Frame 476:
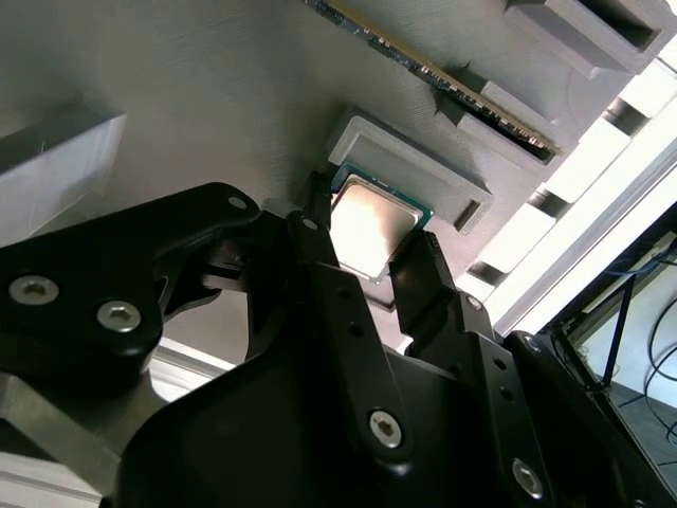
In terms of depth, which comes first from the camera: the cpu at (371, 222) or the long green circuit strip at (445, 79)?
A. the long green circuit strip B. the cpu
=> A
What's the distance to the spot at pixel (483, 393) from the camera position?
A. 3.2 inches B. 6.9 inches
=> A
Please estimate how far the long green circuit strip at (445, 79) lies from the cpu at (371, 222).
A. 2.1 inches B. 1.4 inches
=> A
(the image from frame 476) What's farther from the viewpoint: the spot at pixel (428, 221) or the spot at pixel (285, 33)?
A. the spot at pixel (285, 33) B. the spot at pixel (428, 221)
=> B
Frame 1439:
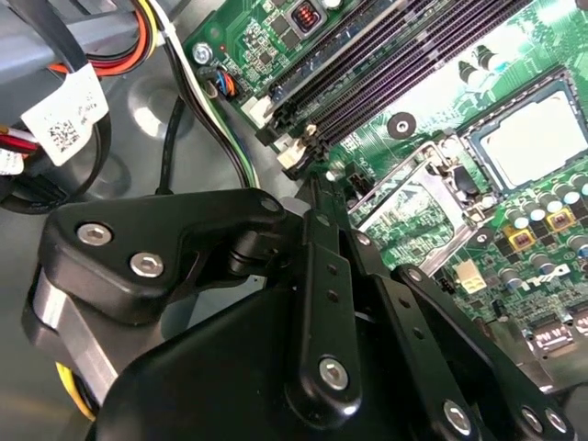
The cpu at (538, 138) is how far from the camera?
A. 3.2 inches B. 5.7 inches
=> B
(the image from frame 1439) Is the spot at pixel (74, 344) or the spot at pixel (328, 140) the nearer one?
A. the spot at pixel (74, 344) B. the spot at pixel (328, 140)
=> A
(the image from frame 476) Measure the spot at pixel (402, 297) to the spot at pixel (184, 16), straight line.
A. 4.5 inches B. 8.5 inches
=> A
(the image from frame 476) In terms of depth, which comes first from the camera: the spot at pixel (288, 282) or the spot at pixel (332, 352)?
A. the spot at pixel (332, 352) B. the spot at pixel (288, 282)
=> A
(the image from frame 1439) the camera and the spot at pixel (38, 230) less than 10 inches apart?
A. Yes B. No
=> A
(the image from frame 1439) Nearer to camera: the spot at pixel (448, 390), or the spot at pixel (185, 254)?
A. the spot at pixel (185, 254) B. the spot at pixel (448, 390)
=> B
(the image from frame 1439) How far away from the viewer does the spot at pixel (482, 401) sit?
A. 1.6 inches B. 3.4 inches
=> B
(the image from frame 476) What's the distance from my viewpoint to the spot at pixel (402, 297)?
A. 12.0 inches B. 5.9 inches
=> B
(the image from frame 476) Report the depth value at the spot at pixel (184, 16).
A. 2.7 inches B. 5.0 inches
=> B
